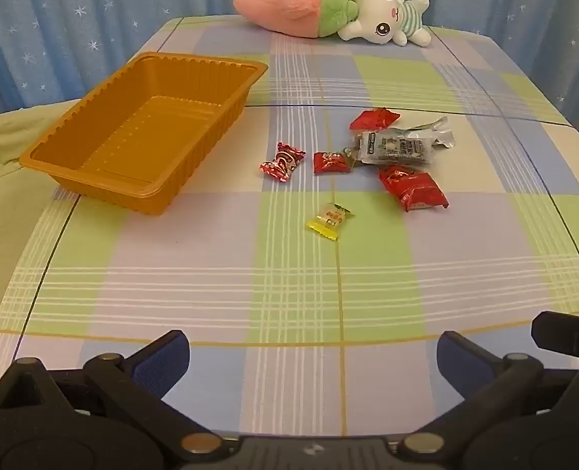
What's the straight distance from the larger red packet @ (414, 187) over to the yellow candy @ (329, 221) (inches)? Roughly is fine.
Close to 4 inches.

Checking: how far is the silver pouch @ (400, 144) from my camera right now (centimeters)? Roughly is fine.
Roughly 42 centimeters.

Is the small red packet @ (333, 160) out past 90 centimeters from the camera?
no

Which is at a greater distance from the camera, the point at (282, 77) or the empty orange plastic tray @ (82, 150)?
The point at (282, 77) is farther.

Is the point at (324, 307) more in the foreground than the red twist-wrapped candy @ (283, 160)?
yes

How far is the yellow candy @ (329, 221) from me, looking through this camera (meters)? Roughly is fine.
Roughly 0.37 meters.

